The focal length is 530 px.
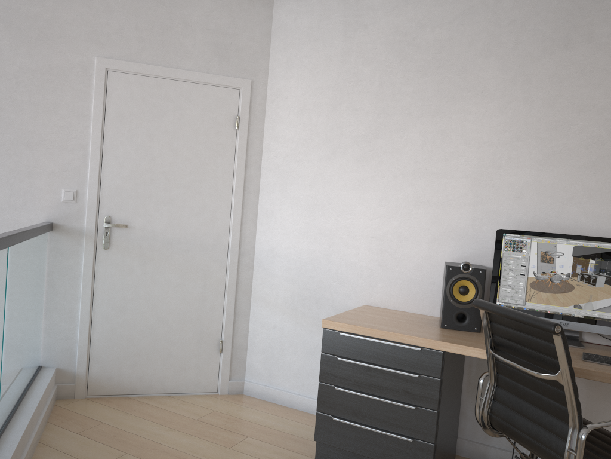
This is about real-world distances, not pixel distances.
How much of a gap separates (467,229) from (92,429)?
7.73ft

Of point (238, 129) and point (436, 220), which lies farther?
point (238, 129)

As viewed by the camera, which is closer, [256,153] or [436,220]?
[436,220]

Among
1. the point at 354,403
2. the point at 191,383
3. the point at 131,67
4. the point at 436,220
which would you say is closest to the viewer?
the point at 354,403

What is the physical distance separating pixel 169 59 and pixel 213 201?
0.95m

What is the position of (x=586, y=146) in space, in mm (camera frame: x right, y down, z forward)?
(1425, -423, 2686)

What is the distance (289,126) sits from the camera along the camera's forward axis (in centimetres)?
349

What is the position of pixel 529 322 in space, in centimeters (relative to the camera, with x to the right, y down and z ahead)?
(79, 33, 187)

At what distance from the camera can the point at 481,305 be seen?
214cm

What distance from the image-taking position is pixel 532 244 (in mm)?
2664

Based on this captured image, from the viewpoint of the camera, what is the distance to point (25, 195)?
3188 millimetres

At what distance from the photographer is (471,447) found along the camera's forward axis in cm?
293

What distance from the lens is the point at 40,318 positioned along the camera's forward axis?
318cm

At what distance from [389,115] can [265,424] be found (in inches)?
78.4

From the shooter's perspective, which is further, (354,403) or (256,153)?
(256,153)

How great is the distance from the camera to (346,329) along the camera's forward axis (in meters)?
2.65

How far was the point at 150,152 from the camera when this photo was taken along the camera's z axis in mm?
3381

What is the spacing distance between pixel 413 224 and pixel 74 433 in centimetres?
221

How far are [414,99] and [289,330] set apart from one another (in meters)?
1.66

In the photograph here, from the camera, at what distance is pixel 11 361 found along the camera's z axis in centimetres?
248

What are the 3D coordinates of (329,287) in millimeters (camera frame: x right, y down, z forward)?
(150, 369, 3357)

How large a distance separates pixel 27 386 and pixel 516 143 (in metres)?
2.97

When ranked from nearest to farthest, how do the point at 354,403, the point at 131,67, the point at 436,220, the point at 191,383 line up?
the point at 354,403 → the point at 436,220 → the point at 131,67 → the point at 191,383
